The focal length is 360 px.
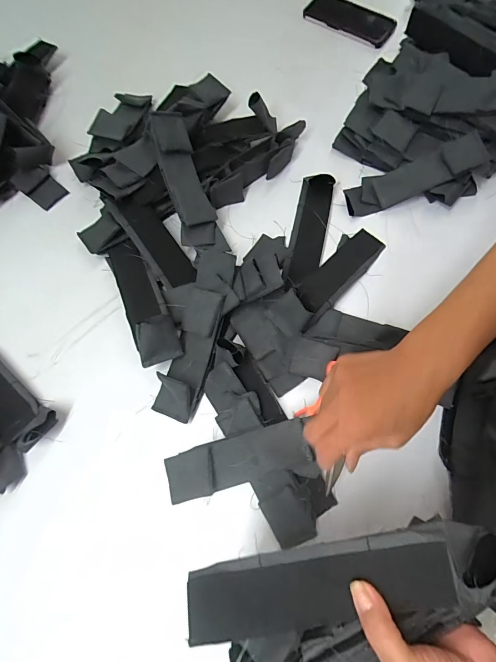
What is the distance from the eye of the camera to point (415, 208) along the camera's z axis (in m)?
0.512

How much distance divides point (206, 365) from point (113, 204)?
0.256 metres

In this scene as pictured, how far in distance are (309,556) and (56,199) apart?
56.8cm

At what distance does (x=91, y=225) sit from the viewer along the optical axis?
51.5 cm

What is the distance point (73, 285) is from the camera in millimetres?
509

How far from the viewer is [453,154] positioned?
47.1 cm

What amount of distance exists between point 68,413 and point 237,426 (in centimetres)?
20.5

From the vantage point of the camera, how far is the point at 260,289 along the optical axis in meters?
0.420

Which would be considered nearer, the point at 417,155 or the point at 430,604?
the point at 430,604

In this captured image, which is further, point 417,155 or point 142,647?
point 417,155

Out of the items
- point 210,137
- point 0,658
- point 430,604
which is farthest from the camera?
point 210,137

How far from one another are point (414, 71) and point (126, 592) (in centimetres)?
74.0

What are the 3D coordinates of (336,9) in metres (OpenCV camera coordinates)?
(0.172, -0.629, 0.664)

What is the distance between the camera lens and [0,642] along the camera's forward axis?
0.387 meters

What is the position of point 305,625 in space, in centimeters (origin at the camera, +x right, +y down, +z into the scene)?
(4.0, 19.6, 25.7)

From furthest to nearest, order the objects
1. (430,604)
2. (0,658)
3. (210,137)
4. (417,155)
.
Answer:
(210,137) > (417,155) > (0,658) > (430,604)

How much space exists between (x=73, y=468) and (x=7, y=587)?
118 mm

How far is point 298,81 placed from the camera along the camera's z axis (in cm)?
74.5

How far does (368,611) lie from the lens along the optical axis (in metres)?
0.249

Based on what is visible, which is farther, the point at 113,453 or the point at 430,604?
the point at 113,453

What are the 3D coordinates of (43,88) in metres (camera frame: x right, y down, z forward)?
(-0.346, -0.414, 0.613)

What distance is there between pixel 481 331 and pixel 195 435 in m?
0.313

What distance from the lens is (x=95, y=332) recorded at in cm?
47.6
